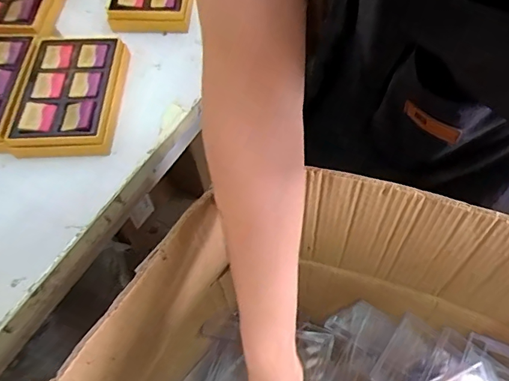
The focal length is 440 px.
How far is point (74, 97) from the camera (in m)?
0.502
